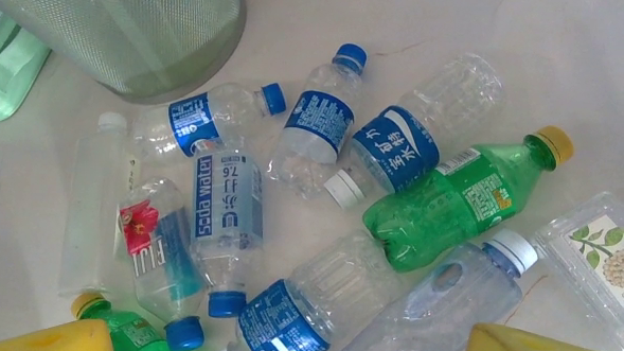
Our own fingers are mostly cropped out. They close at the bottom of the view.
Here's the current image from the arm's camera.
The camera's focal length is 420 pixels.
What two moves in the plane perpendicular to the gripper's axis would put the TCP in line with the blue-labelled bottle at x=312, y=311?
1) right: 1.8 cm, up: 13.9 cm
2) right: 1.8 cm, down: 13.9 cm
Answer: 2)
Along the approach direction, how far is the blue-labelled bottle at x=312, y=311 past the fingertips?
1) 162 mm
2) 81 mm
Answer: 1)
